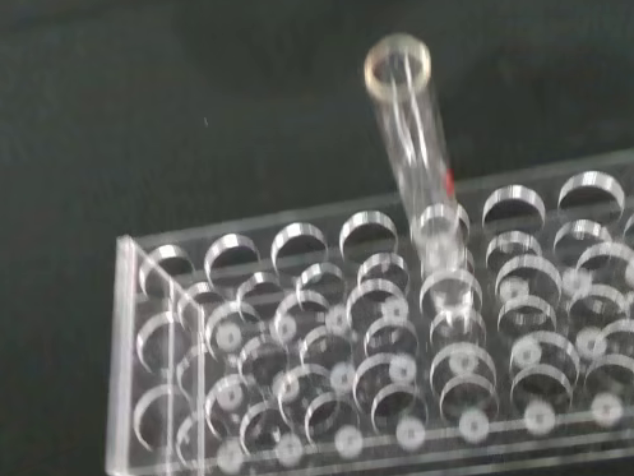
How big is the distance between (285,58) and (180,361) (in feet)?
0.563

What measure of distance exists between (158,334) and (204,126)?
138mm

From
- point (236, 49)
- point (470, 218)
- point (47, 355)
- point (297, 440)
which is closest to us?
point (470, 218)

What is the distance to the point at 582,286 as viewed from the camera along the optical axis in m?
0.298

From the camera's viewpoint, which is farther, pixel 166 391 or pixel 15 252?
pixel 15 252

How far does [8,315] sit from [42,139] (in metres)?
0.095

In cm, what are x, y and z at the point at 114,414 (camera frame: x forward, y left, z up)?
(25.6, 6.6, -5.7)

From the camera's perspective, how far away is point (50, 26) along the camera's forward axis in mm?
435

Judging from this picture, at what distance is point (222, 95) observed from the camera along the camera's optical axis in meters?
0.389

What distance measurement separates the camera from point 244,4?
411mm

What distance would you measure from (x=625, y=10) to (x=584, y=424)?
0.632 ft

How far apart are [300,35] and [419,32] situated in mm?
60

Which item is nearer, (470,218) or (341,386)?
(470,218)

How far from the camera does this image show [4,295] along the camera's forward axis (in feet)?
1.206

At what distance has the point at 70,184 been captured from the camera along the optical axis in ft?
1.268

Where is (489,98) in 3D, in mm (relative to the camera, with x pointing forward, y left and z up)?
(356, -79, 64)

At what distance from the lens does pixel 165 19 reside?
1.372ft

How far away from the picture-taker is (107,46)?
419mm

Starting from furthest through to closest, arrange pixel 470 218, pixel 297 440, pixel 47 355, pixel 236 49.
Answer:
pixel 236 49
pixel 47 355
pixel 297 440
pixel 470 218

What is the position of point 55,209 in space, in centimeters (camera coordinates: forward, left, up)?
(38.2, 12.7, 1.4)

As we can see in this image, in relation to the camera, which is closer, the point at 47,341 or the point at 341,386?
the point at 341,386

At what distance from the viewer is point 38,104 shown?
413 mm

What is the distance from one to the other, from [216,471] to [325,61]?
19.9 cm
